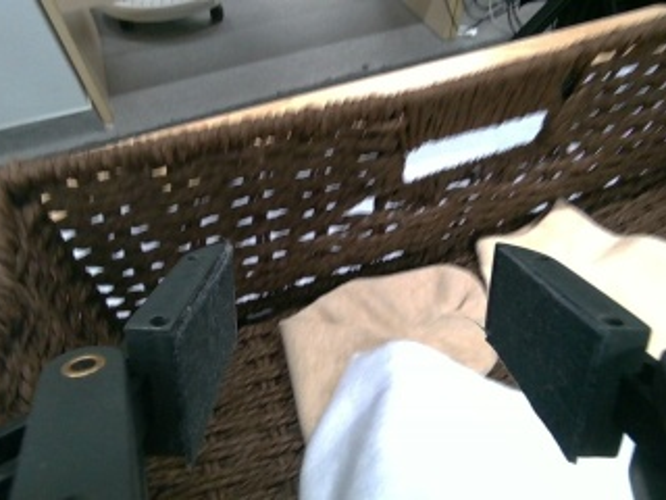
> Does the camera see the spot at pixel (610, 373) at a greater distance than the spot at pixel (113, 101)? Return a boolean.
false
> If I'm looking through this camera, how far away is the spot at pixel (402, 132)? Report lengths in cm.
approx. 19 cm
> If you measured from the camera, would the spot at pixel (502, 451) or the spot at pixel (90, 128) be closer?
the spot at pixel (502, 451)
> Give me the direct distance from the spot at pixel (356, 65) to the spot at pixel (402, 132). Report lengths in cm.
approx. 143 cm
